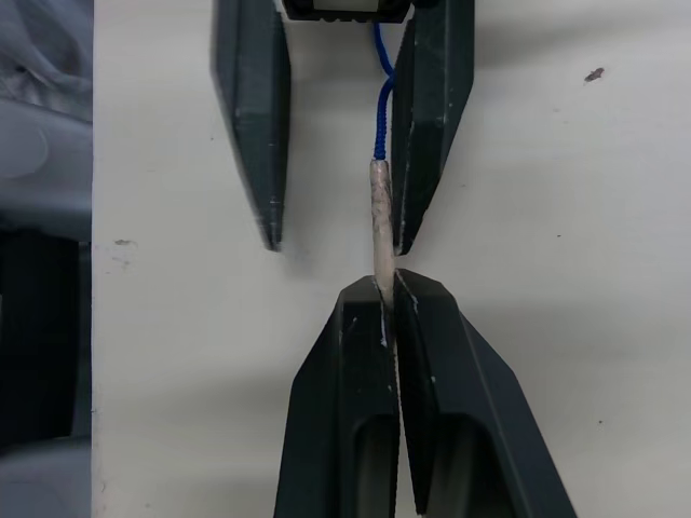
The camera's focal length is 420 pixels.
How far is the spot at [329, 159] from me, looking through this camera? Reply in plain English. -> From the viewpoint of this photo, the spot at [329, 159] is 0.124 m away.
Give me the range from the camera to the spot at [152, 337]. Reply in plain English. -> The z-distance from the camera to the spot at [152, 337] is 0.118 m.
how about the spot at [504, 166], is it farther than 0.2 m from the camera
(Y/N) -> N
